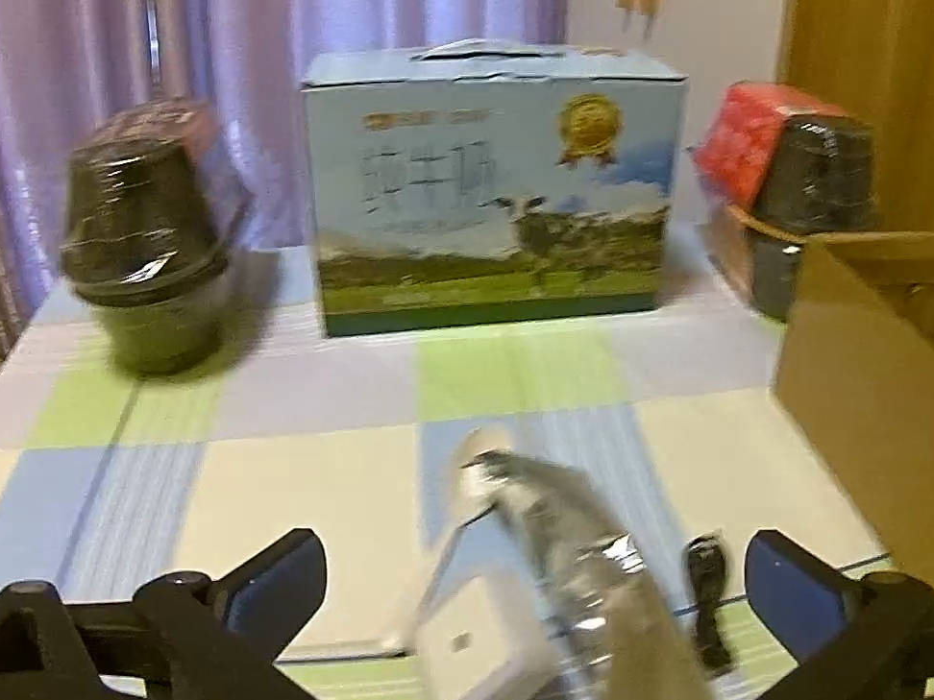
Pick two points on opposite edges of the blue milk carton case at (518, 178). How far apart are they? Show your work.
Real size ~ 27.2 cm
Edges: (308, 197), (672, 165)
Size in the image = sqrt((672 - 308)**2 + (197 - 165)**2) = 365 px
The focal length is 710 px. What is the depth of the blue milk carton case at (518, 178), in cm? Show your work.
Depth = focal length * real size / size in the image = 710 * 27.2 / 365 = 52.9 cm
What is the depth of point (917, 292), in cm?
48.5
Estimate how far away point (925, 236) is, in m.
0.462
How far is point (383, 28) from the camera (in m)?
1.281
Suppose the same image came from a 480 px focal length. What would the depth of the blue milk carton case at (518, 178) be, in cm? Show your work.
Depth = focal length * real size / size in the image = 480 * 27.2 / 365 = 35.8 cm
